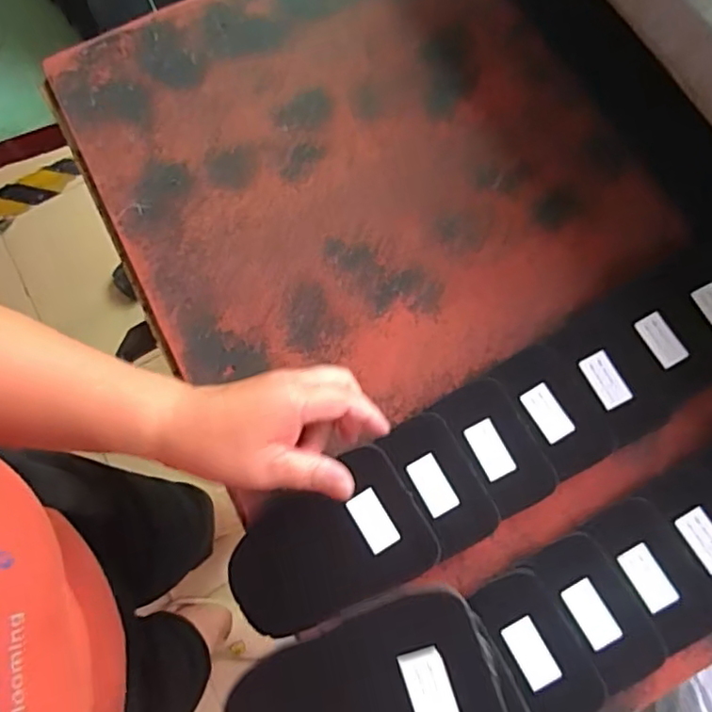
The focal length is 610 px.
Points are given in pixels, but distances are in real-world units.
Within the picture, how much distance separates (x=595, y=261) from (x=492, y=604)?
28.0 cm

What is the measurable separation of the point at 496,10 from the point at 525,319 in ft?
1.02

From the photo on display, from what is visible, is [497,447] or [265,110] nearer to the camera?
[497,447]

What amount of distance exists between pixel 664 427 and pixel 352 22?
46.4cm

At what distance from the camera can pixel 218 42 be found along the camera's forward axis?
1.932ft

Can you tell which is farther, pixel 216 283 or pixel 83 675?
pixel 216 283

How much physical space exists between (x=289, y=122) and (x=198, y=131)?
83mm

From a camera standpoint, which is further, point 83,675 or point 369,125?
point 369,125

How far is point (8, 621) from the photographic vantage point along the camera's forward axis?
0.821 ft

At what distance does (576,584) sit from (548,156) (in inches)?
13.94

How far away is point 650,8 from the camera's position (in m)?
0.46

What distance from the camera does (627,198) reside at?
20.96 inches

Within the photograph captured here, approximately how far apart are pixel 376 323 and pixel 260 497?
0.539ft

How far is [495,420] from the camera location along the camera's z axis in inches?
18.13

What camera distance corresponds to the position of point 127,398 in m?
0.37

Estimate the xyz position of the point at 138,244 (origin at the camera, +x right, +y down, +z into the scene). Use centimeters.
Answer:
(-18.8, -9.7, 53.1)

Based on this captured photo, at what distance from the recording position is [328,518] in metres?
0.45

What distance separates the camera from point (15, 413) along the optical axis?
35.8cm

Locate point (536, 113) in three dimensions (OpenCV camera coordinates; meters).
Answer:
(0.164, -0.220, 0.559)

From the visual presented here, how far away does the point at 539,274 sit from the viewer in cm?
50.6

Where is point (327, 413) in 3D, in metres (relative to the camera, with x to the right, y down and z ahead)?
(-0.018, 0.036, 0.381)

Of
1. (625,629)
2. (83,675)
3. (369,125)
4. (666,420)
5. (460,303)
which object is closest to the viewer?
(83,675)

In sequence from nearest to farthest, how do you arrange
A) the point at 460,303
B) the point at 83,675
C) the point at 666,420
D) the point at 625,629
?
the point at 83,675 → the point at 625,629 → the point at 666,420 → the point at 460,303
